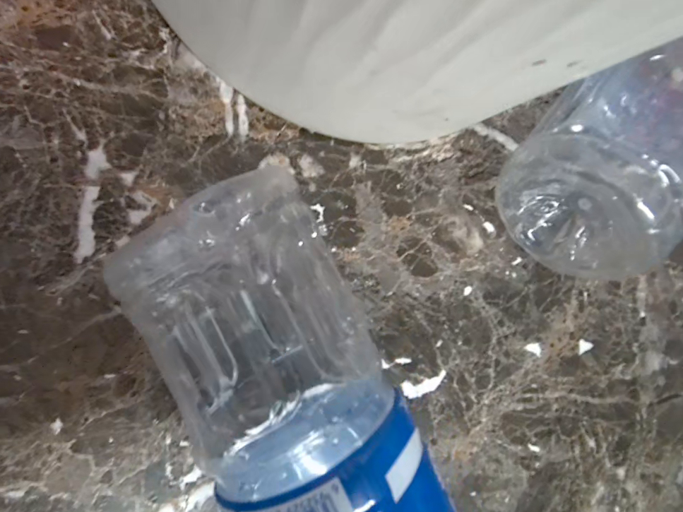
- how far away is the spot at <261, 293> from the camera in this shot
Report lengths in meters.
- 0.119 m
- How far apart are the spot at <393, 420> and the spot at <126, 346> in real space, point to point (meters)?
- 0.093 m
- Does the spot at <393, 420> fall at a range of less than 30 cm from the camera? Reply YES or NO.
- YES
